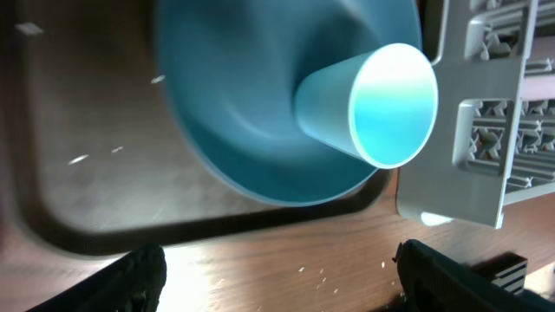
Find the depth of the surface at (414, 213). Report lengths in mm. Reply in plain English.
The estimated depth of the surface at (414, 213) from the camera is 304 mm.
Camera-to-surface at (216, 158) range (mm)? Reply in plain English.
As far as I can tell, the surface at (216, 158) is 184 mm from the camera.
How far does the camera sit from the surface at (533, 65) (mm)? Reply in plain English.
Seen from the camera, the surface at (533, 65) lies at a depth of 249 mm.
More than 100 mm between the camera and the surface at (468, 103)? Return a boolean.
True
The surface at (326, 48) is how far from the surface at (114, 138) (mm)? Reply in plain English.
The distance separating the surface at (114, 138) and the surface at (326, 48) is roughly 178 mm.
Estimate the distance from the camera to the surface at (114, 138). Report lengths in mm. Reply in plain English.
The scene depth at the surface at (114, 138) is 184 mm.
